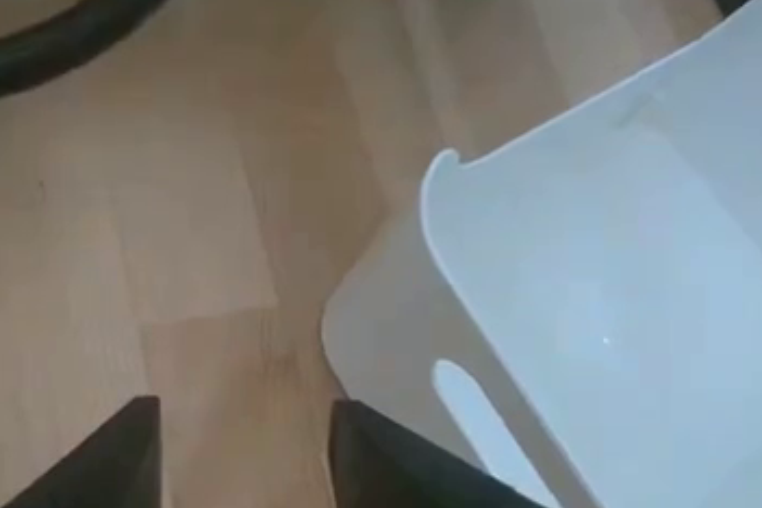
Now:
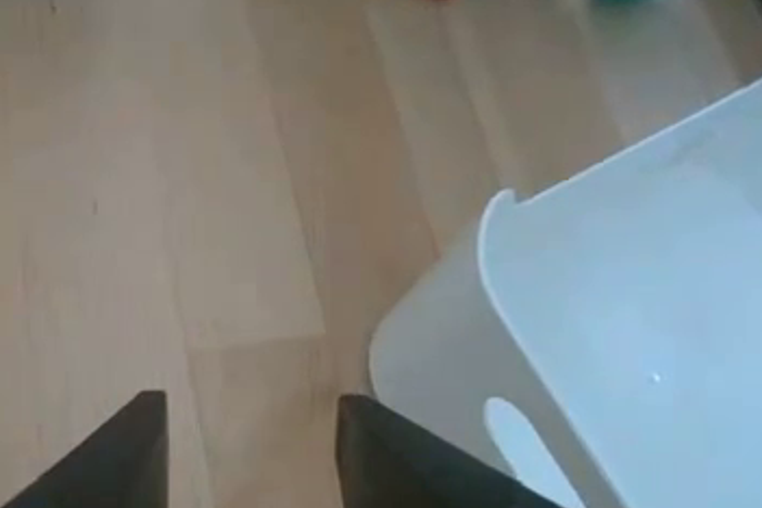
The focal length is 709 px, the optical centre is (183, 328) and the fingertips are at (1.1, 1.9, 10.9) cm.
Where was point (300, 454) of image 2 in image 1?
[257, 427]
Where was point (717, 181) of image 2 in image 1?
[661, 141]
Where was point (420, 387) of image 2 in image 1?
[371, 353]
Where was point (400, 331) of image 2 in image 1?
[351, 300]
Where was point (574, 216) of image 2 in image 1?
[520, 177]
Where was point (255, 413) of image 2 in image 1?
[210, 387]
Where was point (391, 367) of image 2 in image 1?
[342, 336]
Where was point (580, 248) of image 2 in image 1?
[527, 210]
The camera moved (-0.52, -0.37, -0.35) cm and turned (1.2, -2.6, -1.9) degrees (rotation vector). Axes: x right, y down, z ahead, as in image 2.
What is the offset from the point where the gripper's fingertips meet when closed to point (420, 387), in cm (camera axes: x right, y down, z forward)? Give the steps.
In image 1: (371, 353)
Lens distortion: small
Corrected for the turn = (371, 353) rotated by (-1.2, 2.6, 1.9) degrees = (405, 375)
Parallax in x = 405 - 420 = -15 px
Pixels from centre = 405 - 183 = 222 px
Depth = (focal length × move right - pixels from centre × move ahead) / parallax = (709 × (-0.52) - 222 × (-0.35)) / (-15) = (-368.68 - (-77.7)) / (-15) = -290.98 / (-15) = 19.4 cm
Right of the camera = (x - centre x) × depth / focal length = (420 - 183) × 19.4 / 709 = 6.5 cm
Down from the camera = (y - centre y) × depth / focal length = (387 - 328) × 19.4 / 709 = 1.6 cm
From the fingertips = (right, down, depth) - fingertips = (6.5, 1.6, 19.4) - (1.1, 1.9, 10.9) = (5.4, -0.3, 8.5) cm
Between the fingers? no
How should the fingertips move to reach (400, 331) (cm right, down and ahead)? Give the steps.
In image 1: (351, 300)
Lens distortion: small
Corrected for the turn = (351, 300) rotated by (-1.2, 2.6, 1.9) degrees = (386, 321)
Parallax in x = 386 - 400 = -14 px
Pixels from centre = 386 - 183 = 203 px
Depth = (focal length × move right - pixels from centre × move ahead) / parallax = (709 × (-0.52) - 203 × (-0.35)) / (-14) = (-368.68 - (-71.05)) / (-14) = -297.63 / (-14) = 21.3 cm
Right of the camera = (x - centre x) × depth / focal length = (400 - 183) × 21.3 / 709 = 6.5 cm
Down from the camera = (y - centre y) × depth / focal length = (331 - 328) × 21.3 / 709 = 0.1 cm
From the fingertips = (right, down, depth) - fingertips = (6.5, 0.1, 21.3) - (1.1, 1.9, 10.9) = (5.4, -1.8, 10.4) cm
Between the fingers? no
